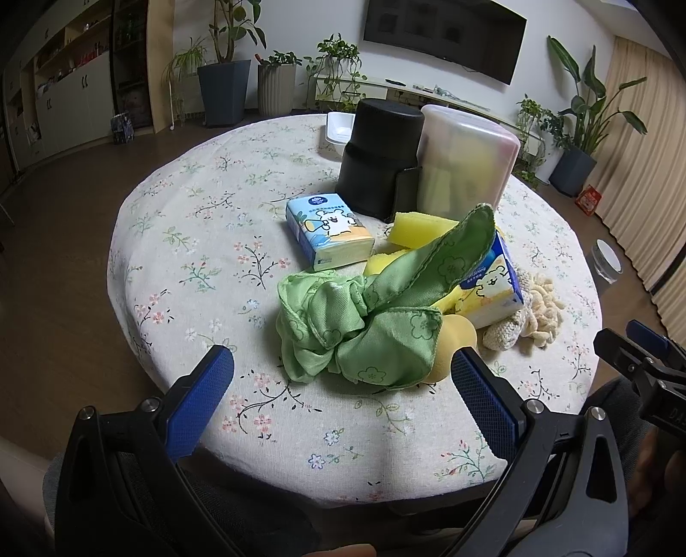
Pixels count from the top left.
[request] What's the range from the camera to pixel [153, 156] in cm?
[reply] 134.6cm
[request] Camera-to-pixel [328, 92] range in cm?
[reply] 150.3cm
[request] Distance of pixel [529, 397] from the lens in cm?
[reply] 14.9cm
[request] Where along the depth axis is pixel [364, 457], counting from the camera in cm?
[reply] 11.9cm
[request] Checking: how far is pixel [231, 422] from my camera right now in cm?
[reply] 12.4cm
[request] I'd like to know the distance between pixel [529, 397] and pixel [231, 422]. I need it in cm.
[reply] 20.8cm
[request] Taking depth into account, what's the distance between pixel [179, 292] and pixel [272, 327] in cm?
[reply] 8.2cm
